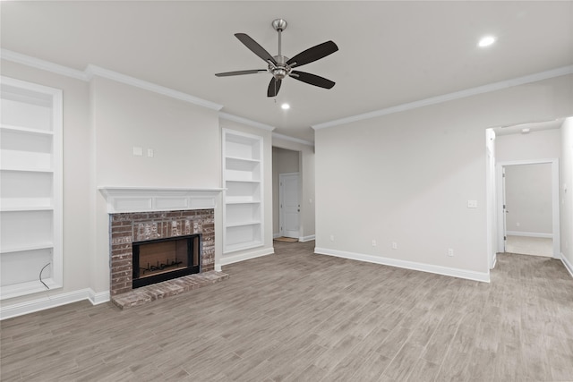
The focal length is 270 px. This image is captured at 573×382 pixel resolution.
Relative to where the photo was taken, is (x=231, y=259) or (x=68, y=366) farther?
(x=231, y=259)

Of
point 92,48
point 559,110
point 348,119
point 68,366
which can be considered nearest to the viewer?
point 68,366

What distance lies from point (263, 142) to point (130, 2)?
3.93 m

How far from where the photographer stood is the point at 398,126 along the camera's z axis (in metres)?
5.05

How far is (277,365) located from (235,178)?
425 cm

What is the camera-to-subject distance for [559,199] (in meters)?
5.59

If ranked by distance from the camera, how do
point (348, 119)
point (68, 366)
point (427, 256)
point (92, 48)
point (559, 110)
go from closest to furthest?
point (68, 366), point (92, 48), point (559, 110), point (427, 256), point (348, 119)

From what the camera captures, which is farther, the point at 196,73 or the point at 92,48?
the point at 196,73

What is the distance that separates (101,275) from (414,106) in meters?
5.53

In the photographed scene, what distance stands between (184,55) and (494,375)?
4229 mm

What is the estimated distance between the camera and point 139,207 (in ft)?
12.1

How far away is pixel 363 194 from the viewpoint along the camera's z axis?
5.53 metres

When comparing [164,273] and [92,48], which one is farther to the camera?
[164,273]

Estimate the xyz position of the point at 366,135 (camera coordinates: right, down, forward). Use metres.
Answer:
(1.64, -1.13, 5.50)

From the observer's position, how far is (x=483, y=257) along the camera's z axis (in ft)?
13.6

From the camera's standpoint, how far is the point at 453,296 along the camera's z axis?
11.7ft

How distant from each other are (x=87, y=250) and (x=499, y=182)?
8038 mm

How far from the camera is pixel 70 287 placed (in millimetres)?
3479

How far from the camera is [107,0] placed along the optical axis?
2.29 metres

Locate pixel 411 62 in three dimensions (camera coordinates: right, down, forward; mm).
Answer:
(1548, -1598, 3340)

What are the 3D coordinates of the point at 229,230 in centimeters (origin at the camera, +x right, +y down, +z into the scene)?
(-122, 85, 580)

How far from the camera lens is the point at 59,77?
346 cm

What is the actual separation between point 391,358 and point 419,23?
3.06 m
